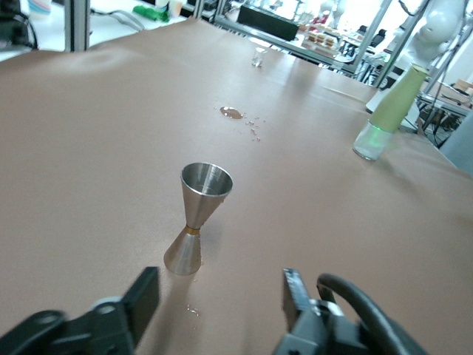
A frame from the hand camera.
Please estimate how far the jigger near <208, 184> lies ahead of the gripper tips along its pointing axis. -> approximately 11.1 centimeters
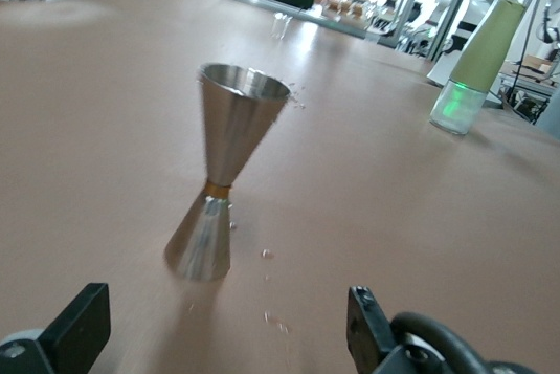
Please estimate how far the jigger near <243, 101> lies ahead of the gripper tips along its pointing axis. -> approximately 2.9 centimeters
